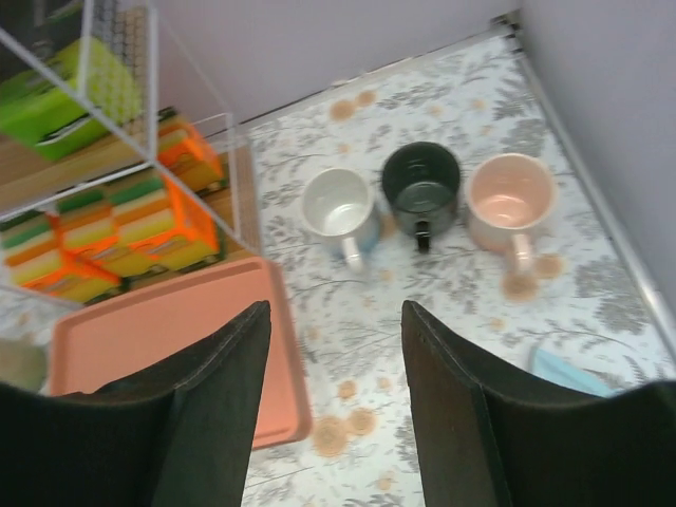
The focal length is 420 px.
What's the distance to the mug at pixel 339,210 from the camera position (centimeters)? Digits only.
53.1
